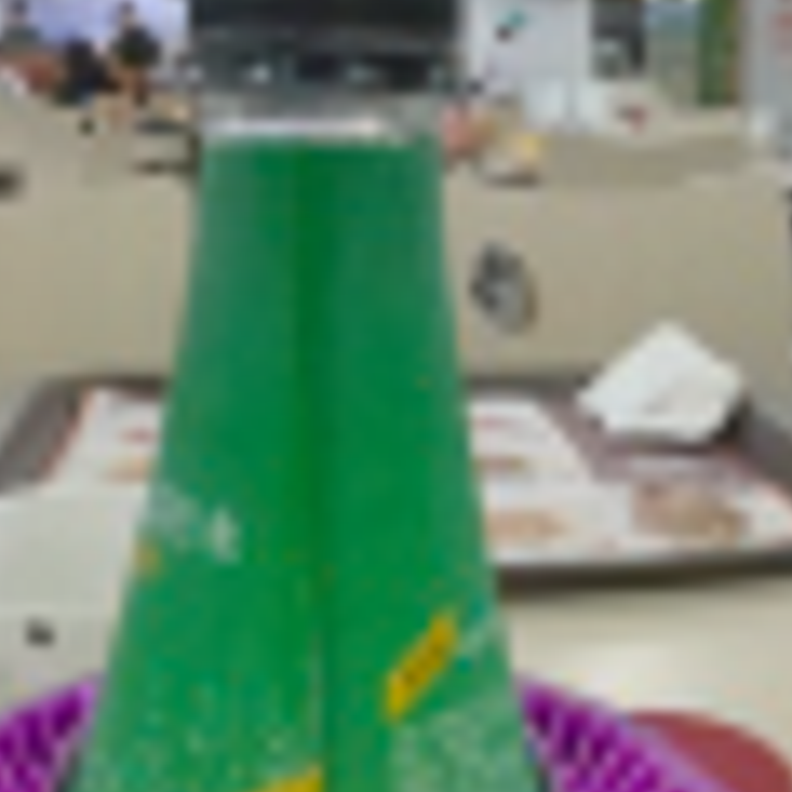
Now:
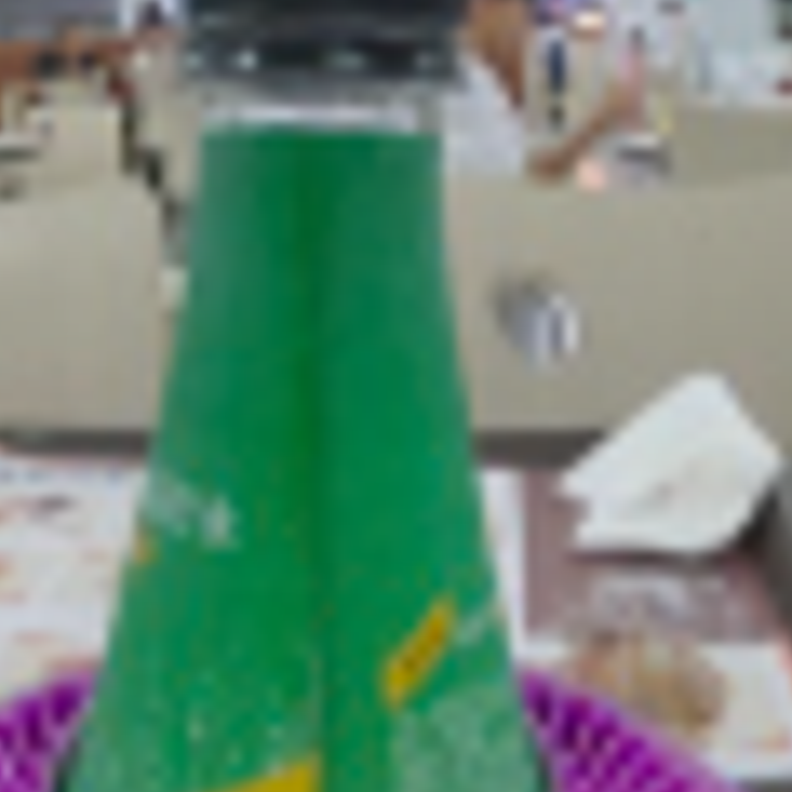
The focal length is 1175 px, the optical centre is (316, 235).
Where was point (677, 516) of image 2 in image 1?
[677, 415]
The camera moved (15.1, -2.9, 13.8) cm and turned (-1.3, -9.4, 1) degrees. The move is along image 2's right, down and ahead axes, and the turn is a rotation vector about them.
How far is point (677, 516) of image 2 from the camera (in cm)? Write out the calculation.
Same point in image 1: (677, 415)
Lens distortion: too large to triangulate
Depth by eye ~ 42.8 cm
